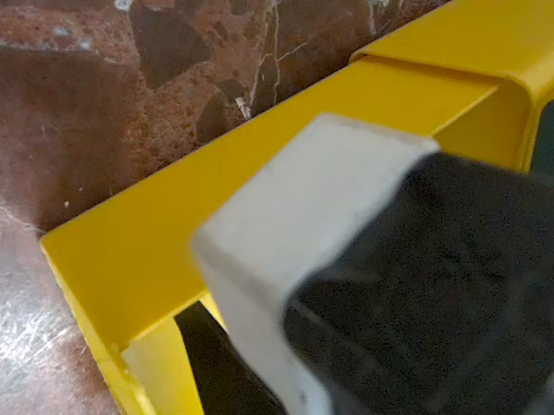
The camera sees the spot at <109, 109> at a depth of 14.4 cm.
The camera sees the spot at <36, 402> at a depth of 16.3 cm.
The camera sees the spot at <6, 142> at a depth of 12.4 cm.
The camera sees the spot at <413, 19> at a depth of 24.2 cm.
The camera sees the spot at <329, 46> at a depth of 20.6 cm.
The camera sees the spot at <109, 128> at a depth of 14.6 cm.
